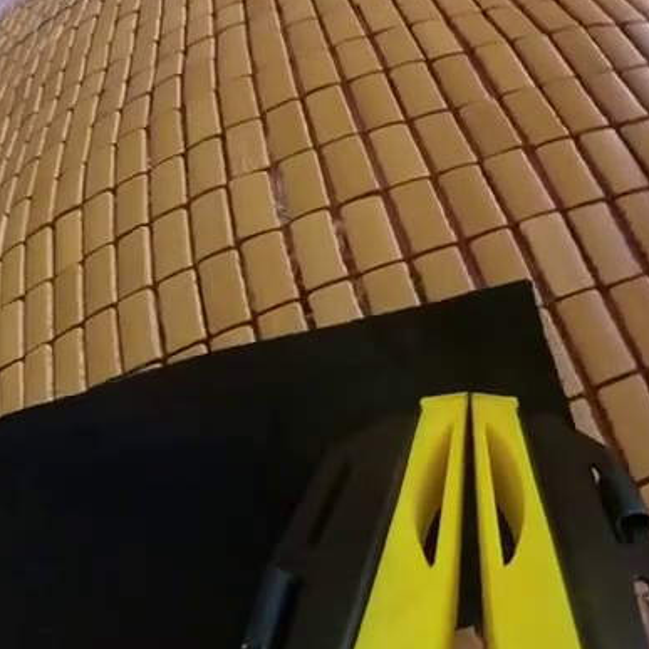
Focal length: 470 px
extra depth of pixel (297, 185) over the pants near (133, 517) ... 4.1 cm.
extra depth of pixel (418, 67) over pixel (129, 592) ... 6.3 cm.
pixel (336, 280) distance from lens ... 20.4 cm.
pixel (594, 227) depth from viewpoint ... 17.8 cm.
distance from camera to pixel (292, 326) ... 20.2 cm.
sensor-to-pixel (403, 238) distance ... 20.2 cm.
distance from pixel (418, 67) to the pants near (133, 517) ... 26.0 cm.
